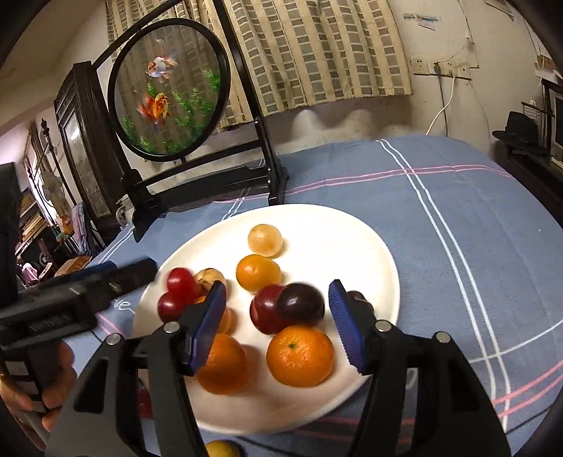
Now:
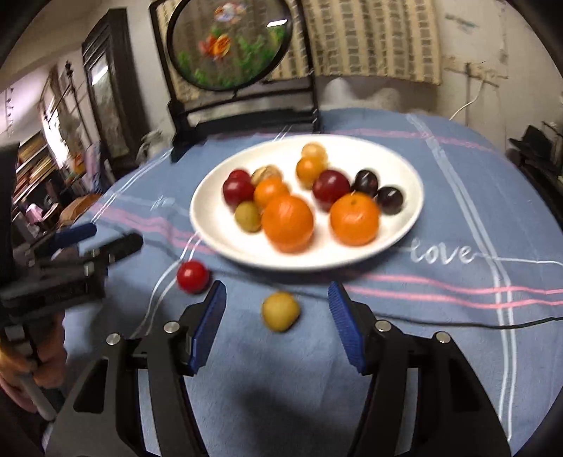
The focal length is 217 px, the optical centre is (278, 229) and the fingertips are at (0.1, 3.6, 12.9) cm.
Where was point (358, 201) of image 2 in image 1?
[299, 342]
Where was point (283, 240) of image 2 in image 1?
[219, 385]
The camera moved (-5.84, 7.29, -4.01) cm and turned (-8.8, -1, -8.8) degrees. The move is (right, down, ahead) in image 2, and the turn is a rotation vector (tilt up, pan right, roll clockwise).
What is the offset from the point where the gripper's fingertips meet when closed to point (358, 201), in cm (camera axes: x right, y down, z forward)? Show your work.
In image 1: (299, 342)
Lens distortion: too large to triangulate
Depth by eye ≈ 16.5 cm
Right of the camera ≈ 6.4 cm
Down from the camera ≈ -2.3 cm
From the fingertips = (right, down, depth) − fingertips = (6.4, -2.3, 16.5) − (0.1, 3.6, 12.9) = (6.3, -5.9, 3.6) cm
Between the fingers? no
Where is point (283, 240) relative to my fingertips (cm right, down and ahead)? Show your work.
In image 1: (219, 385)
Lens distortion: too large to triangulate
Depth by eye ≈ 16.8 cm
Right of the camera = (x − centre x) × depth / focal length = (283 − 278) × 16.8 / 217 = 0.4 cm
Down from the camera = (y − centre y) × depth / focal length = (240 − 229) × 16.8 / 217 = 0.9 cm
From the fingertips = (right, down, depth) − fingertips = (0.4, 0.9, 16.8) − (0.1, 3.6, 12.9) = (0.3, -2.7, 3.9) cm
Between the fingers? no
